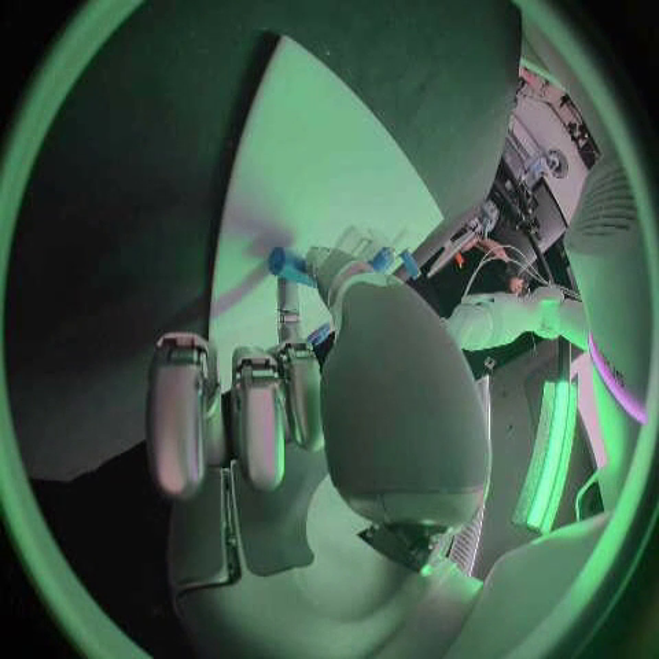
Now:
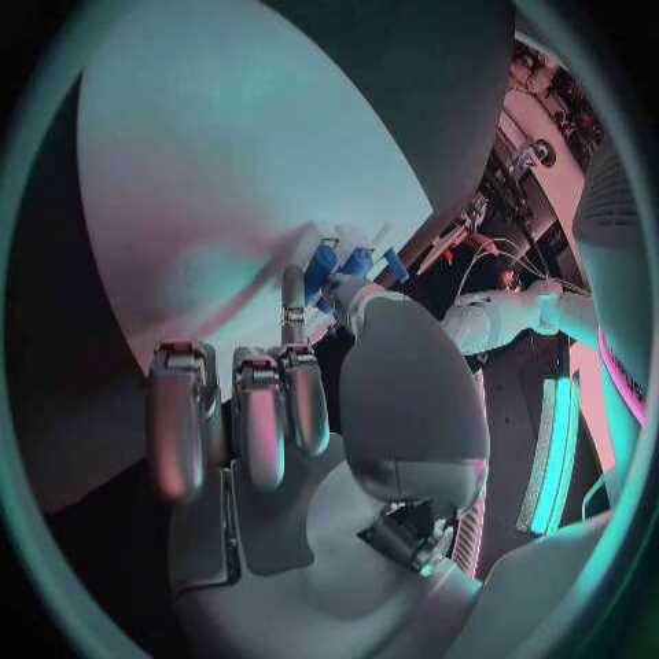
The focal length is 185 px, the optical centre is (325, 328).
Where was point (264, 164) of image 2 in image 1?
[333, 185]
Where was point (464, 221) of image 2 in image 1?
[475, 227]
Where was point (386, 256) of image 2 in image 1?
[402, 255]
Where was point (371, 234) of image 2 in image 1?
[391, 235]
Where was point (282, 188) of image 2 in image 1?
[340, 201]
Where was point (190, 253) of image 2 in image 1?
[275, 238]
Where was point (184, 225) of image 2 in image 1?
[278, 218]
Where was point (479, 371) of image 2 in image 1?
[485, 377]
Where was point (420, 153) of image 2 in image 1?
[434, 174]
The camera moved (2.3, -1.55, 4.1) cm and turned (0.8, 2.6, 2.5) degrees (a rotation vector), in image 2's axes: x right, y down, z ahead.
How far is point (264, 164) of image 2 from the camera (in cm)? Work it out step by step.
Same point in image 1: (333, 185)
Lens distortion: too large to triangulate
Depth by eye ≈ 6.4 cm
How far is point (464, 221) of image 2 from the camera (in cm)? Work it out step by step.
Same point in image 1: (475, 227)
Lens distortion: too large to triangulate
Depth by eye ≈ 112.7 cm
